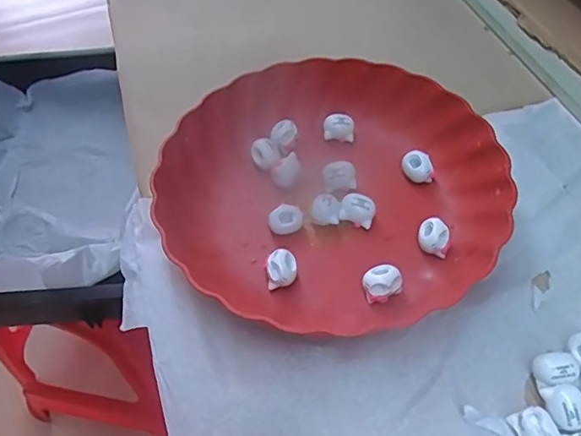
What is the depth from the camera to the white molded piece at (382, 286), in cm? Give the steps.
Edge pixels: (362, 283), (402, 283)
Actual size parallel to the image plane ≈ 2.7 cm
Size in pixels = 402 − 362 = 40 px
Focal length ≈ 530 px
Depth = focal length × actual size ÷ size in pixels = 530 × 2.7 ÷ 40 = 35.8 cm
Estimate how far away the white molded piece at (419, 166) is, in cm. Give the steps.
Edge pixels: (417, 150), (417, 183)
Actual size parallel to the image plane ≈ 2.7 cm
Size in pixels = 183 − 150 = 33 px
Depth = focal length × actual size ÷ size in pixels = 530 × 2.7 ÷ 33 = 43.4 cm
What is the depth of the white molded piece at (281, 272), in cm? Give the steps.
Edge pixels: (281, 248), (281, 287)
Actual size parallel to the image plane ≈ 2.7 cm
Size in pixels = 287 − 248 = 39 px
Depth = focal length × actual size ÷ size in pixels = 530 × 2.7 ÷ 39 = 36.7 cm
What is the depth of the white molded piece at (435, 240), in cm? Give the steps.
Edge pixels: (436, 217), (436, 256)
Actual size parallel to the image plane ≈ 2.8 cm
Size in pixels = 256 − 217 = 39 px
Depth = focal length × actual size ÷ size in pixels = 530 × 2.8 ÷ 39 = 38.1 cm
